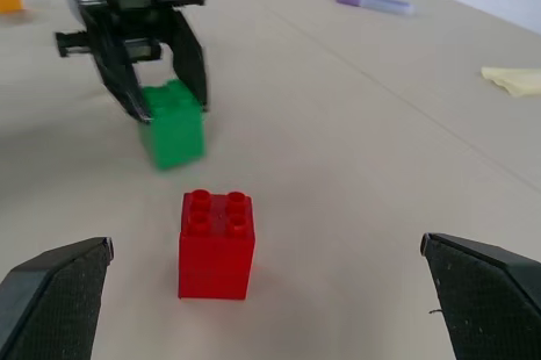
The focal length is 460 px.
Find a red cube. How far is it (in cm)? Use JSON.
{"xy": [217, 242], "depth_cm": 18.8}
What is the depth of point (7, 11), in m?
0.46
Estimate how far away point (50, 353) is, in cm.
7.1
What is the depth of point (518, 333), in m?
0.07
